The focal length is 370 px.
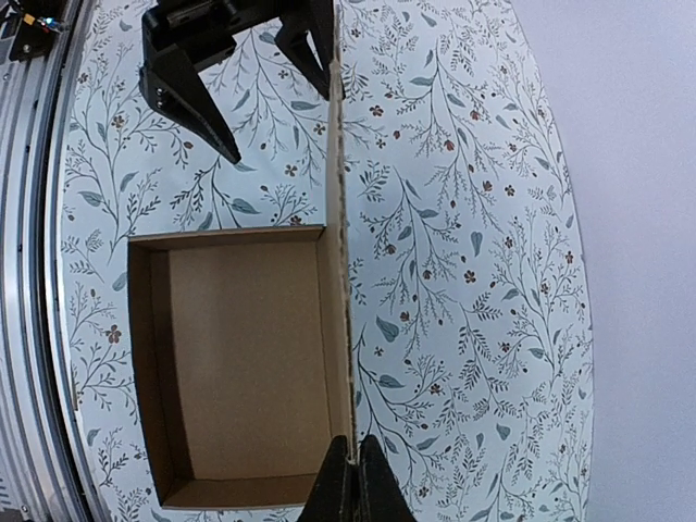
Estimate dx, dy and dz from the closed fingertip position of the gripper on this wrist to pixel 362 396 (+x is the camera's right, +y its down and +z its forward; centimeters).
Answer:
(1.3, 9.9, 29.7)

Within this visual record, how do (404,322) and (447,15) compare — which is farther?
(447,15)

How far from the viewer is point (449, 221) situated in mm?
444

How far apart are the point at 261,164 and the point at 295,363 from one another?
0.706 ft

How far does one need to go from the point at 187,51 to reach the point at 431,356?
385 millimetres

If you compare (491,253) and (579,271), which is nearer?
(491,253)

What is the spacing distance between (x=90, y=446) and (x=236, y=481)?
16.9 centimetres

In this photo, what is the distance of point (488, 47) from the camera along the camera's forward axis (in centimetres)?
51.0

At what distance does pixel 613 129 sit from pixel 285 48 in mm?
466

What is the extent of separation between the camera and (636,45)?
0.344 meters

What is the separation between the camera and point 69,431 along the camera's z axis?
30.3 cm

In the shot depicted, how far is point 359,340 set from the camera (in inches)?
15.60

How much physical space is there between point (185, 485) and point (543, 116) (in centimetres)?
70.5

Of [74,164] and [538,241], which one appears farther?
[538,241]

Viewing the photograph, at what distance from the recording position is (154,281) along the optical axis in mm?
344

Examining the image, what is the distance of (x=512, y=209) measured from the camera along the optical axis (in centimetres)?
47.4

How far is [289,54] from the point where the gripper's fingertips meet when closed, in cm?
25.1

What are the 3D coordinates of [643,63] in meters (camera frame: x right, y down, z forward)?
(0.397, -0.264, 0.343)

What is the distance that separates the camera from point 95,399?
0.311m

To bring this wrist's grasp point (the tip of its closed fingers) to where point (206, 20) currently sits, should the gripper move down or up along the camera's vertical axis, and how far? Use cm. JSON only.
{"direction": "up", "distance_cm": 19.6}

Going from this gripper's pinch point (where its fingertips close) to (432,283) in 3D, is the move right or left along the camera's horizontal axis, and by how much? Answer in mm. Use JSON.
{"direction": "right", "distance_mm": 95}

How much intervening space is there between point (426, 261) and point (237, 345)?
23.2 cm

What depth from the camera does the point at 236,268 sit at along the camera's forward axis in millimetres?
365

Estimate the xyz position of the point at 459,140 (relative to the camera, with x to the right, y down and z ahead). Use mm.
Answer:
(146, -157, 464)

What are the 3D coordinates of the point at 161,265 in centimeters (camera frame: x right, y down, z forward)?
(-19.3, 0.7, 34.8)
